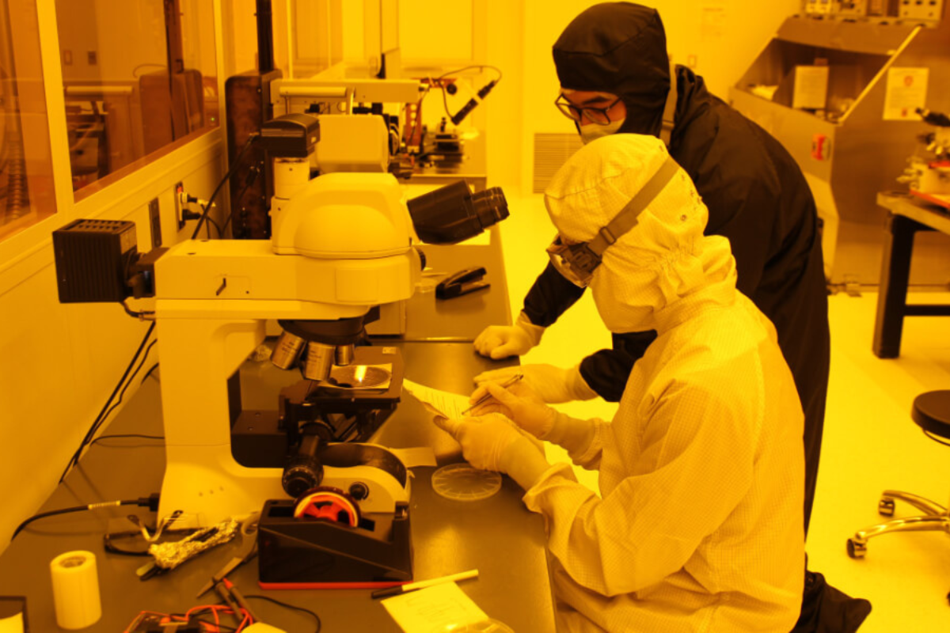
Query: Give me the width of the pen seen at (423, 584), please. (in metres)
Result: ~0.009 metres.
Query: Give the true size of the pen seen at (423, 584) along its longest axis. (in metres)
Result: ~0.130 metres.
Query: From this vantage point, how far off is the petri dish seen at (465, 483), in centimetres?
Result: ~194.1 centimetres.
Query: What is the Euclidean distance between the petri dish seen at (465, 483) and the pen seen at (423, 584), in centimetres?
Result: ~27.2 centimetres.
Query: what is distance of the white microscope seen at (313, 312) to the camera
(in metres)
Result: ~1.740 metres.
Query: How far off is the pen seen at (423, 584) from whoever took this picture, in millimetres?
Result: ~1689 millimetres.
